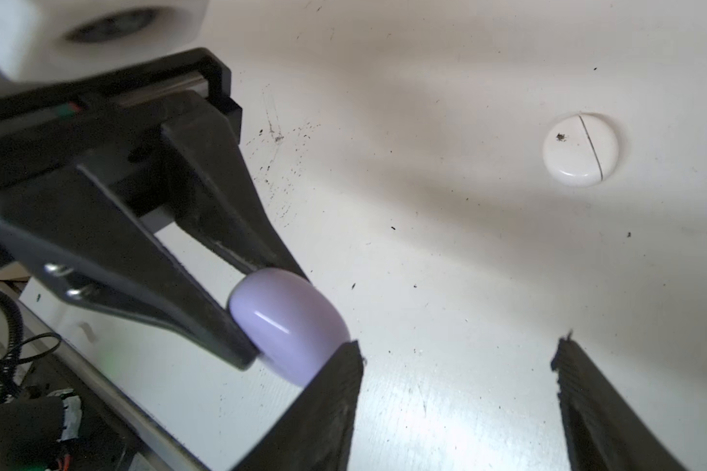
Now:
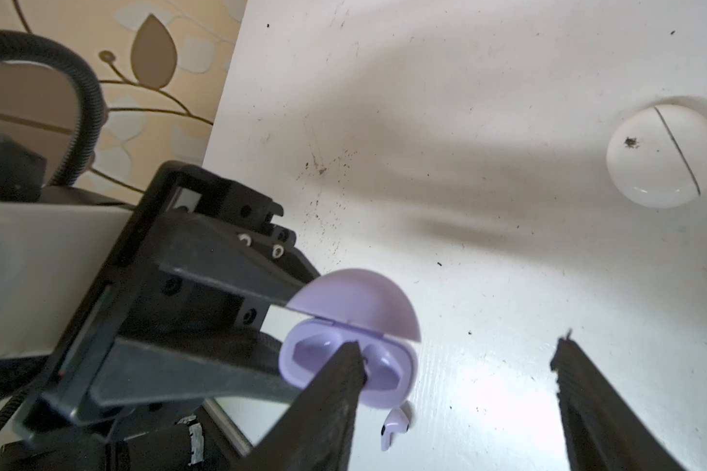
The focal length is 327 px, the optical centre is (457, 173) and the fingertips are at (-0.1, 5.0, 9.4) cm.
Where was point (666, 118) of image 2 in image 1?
[586, 124]
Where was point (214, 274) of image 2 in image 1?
[214, 174]
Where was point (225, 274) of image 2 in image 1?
[223, 180]
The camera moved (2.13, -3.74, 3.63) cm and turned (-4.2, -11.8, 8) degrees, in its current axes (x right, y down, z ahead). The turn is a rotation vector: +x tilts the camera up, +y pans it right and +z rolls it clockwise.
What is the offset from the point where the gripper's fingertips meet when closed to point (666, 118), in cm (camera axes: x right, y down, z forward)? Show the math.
Same point in image 1: (586, 124)
Lens distortion: small
Without the rotation = (586, 124) rotated by (4.2, 11.8, -8) degrees = (664, 67)
Disparity in y = 67 - 118 = -51 px
Pixels from centre = 67 - 173 = -106 px
Depth = (focal length * move down - pixels from centre * move ahead) / disparity = (327 * (-3.74) - (-106) * 3.63) / (-51) = (-1222.98 - (-384.78)) / (-51) = -838.2 / (-51) = 16.4 cm
Right of the camera ≈ 10.5 cm
Down from the camera ≈ -2.6 cm
From the fingertips = (right, down, depth) - fingertips = (10.5, -2.6, 16.4) - (-0.1, 5.0, 9.4) = (10.6, -7.6, 7.0) cm
Would the fingertips close on that exact spot? no
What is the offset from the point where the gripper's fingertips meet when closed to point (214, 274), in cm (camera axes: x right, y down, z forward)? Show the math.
Same point in image 1: (214, 174)
Lens distortion: small
Without the rotation = (214, 174) rotated by (4.2, 11.8, -8) degrees = (306, 177)
Disparity in y = 177 - 274 = -97 px
Pixels from centre = 177 - 173 = 4 px
Depth = (focal length * move down - pixels from centre * move ahead) / disparity = (327 * (-3.74) - 4 * 3.63) / (-97) = (-1222.98 - 14.52) / (-97) = -1237.5 / (-97) = 12.8 cm
Right of the camera ≈ -9.6 cm
Down from the camera ≈ 3.7 cm
From the fingertips = (right, down, depth) - fingertips = (-9.6, 3.7, 12.8) - (-0.1, 5.0, 9.4) = (-9.5, -1.3, 3.4) cm
Would the fingertips close on that exact spot? no
